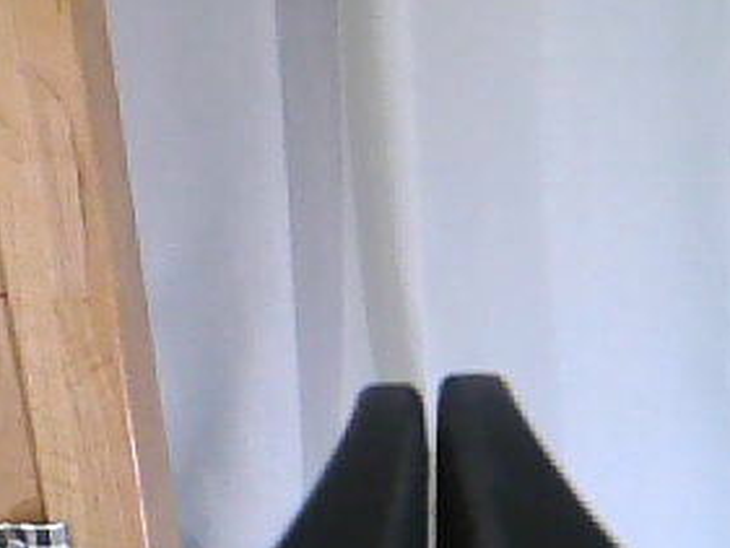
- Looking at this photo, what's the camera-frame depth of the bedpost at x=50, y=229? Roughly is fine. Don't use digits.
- seven hundred thirty-five millimetres
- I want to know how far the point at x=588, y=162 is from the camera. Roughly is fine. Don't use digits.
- eight hundred eighty-three millimetres
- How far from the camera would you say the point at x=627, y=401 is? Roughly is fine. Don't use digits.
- nine hundred fifty-one millimetres
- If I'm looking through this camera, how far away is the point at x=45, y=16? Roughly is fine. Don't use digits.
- six hundred eighty-nine millimetres
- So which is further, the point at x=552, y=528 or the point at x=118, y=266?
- the point at x=118, y=266
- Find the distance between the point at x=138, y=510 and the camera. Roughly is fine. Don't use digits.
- eight hundred four millimetres
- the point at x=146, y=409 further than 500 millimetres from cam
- yes
